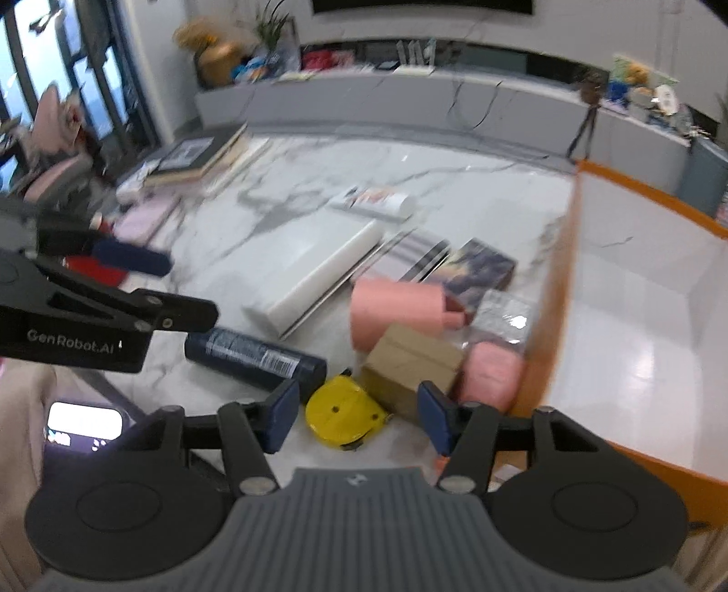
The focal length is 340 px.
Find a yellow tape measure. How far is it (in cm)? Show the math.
Position in the image: (344, 416)
Edge pixels: (317, 390), (366, 439)
Apparent span = sqrt((366 - 317)^2 + (439 - 390)^2) = 69 px
Actual span: about 5.1 cm
Depth = focal length * actual span / apparent span = 340 * 5.1 / 69 = 25.1 cm
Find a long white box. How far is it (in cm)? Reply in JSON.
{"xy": [313, 277], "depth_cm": 30.3}
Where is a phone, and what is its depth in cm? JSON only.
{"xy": [85, 426], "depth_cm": 15.3}
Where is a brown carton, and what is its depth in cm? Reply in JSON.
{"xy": [409, 364], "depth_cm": 21.5}
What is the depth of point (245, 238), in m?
0.423
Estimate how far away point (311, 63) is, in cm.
169.0
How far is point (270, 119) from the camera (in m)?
1.923
